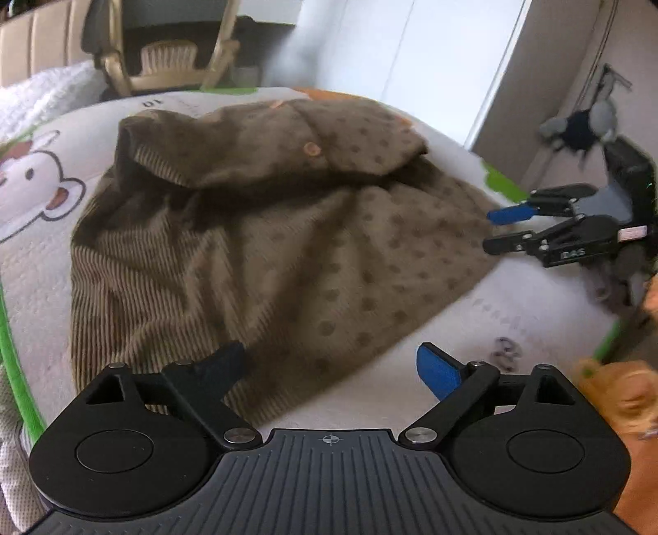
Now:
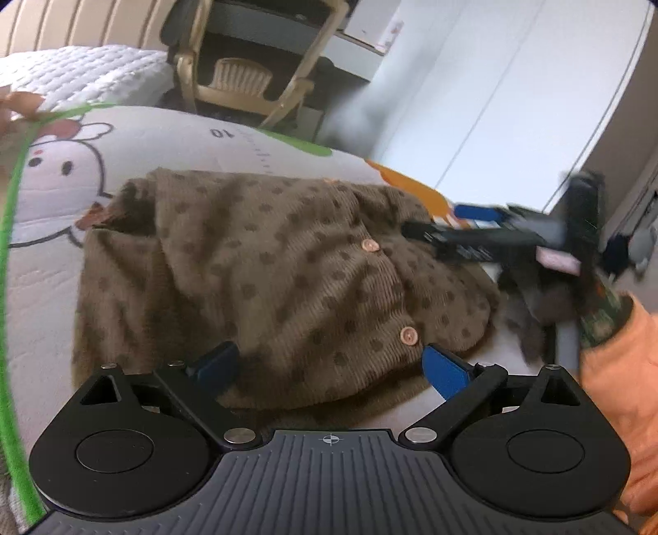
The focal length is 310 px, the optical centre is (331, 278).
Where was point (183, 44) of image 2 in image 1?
[105, 47]
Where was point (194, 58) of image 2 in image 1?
[119, 55]
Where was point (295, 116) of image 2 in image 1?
[229, 77]
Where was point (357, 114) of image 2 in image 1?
[292, 58]
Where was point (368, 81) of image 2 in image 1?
[294, 25]
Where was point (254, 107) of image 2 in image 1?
[187, 79]
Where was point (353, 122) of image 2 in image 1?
[291, 68]
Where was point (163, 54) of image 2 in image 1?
[90, 62]
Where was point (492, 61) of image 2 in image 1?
out of view
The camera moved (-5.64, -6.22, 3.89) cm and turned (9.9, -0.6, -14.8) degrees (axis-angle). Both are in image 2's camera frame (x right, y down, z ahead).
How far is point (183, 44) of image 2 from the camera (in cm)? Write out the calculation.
Same point in image 1: (105, 47)
Lens distortion: too large to triangulate
Depth ≈ 71.0 cm
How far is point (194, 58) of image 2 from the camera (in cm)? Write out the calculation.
Same point in image 1: (119, 55)
Lens distortion: too large to triangulate
Depth ≈ 75.7 cm
